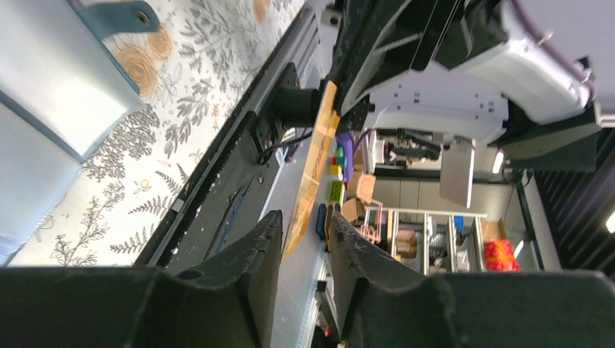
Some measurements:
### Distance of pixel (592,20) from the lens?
roughly 0.582 m

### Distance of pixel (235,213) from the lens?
roughly 0.398 m

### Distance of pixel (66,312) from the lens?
roughly 0.031 m

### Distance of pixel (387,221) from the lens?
roughly 4.222 m

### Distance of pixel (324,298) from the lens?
roughly 0.800 m

